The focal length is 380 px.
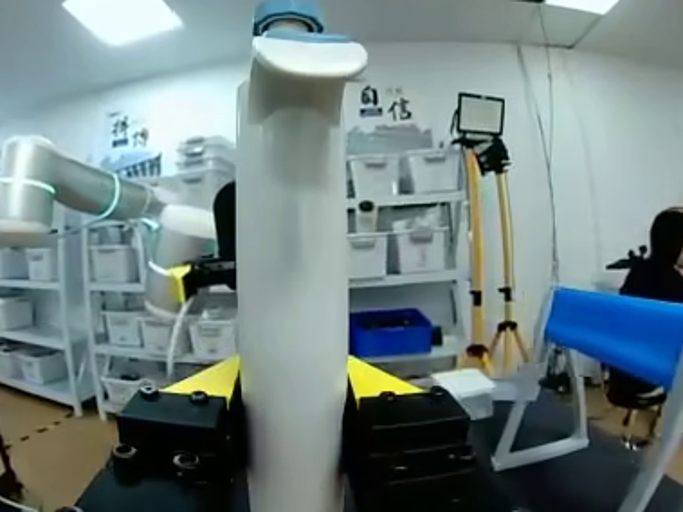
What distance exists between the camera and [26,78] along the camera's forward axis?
209.4 cm

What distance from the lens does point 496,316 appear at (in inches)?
96.18

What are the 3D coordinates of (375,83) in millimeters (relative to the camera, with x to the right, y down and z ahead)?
(269, -1220, 2523)

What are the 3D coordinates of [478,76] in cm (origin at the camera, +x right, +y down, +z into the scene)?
(106.9, -131.0, 250.8)

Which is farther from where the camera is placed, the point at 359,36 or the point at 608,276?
the point at 359,36

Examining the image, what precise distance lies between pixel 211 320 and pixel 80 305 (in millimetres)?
1401

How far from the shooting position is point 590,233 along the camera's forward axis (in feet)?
8.13

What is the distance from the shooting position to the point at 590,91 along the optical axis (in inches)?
97.70

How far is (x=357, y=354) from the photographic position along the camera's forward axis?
1936 mm

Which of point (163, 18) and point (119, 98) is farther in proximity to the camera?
point (119, 98)

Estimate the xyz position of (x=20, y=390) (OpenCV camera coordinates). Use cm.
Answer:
(-259.7, 122.3, 218.1)

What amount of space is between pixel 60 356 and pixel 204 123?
7.293 ft

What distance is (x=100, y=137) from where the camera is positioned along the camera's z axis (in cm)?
259.2

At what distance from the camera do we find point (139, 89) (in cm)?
259.3

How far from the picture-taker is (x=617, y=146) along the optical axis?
8.112 ft

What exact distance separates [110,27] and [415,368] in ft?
9.66

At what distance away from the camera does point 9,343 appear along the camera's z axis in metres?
2.33

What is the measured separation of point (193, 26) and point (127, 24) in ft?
1.52

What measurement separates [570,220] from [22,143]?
303.9 cm

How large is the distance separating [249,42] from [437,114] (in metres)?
1.45

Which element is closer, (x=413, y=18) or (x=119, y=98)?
(x=413, y=18)
